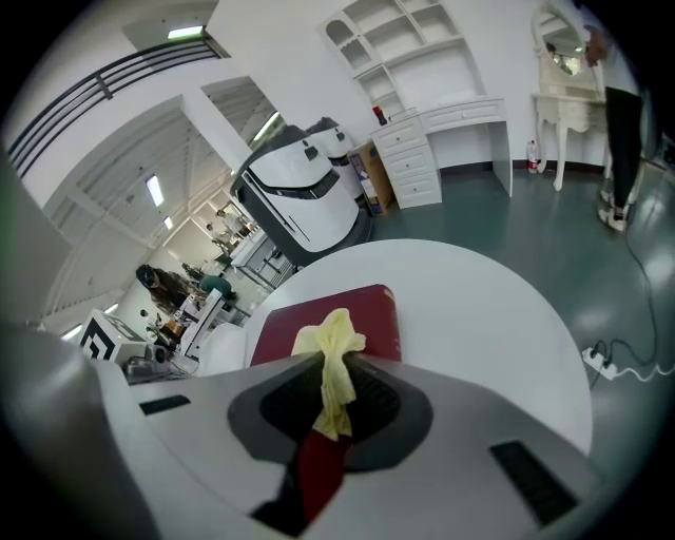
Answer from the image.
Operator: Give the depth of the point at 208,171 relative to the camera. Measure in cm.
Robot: 317.2 centimeters, roughly.
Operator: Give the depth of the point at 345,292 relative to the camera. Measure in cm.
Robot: 15.6 centimeters, roughly.
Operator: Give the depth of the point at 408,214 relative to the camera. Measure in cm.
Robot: 130.1 centimeters, roughly.
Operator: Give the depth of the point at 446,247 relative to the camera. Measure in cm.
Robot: 17.7 centimeters, roughly.
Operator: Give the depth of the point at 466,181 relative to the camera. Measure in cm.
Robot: 116.3 centimeters, roughly.
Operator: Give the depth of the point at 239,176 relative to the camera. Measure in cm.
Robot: 87.6 centimeters, roughly.
